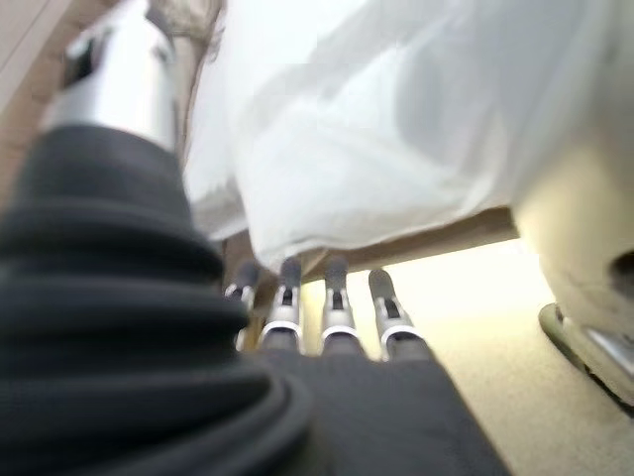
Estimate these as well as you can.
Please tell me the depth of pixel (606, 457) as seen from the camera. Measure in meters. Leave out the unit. 0.430
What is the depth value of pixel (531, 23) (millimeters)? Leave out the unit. 287
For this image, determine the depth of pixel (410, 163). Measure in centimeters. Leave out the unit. 38.4
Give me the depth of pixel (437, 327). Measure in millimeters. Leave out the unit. 616
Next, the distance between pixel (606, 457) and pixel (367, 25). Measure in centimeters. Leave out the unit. 65.5
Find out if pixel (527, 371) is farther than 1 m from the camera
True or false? false
